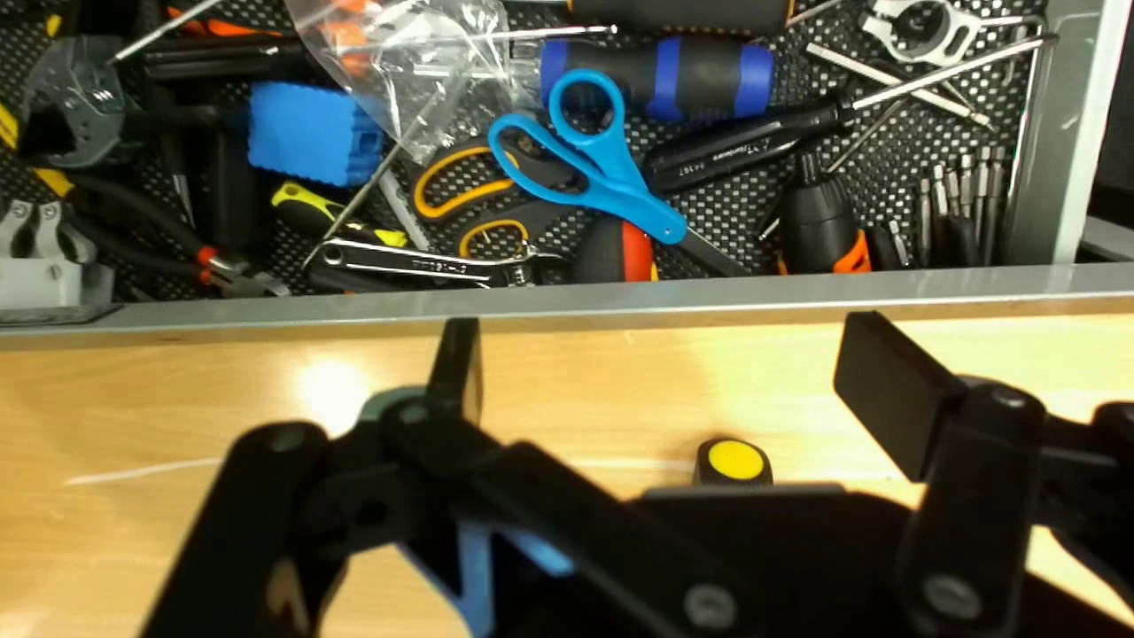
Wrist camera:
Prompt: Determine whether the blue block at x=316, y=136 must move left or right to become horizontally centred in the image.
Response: right

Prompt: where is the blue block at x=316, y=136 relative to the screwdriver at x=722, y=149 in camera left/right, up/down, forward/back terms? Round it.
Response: left: 24 cm, up: 1 cm, back: 0 cm

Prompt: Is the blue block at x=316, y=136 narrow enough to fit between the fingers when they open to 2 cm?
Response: no

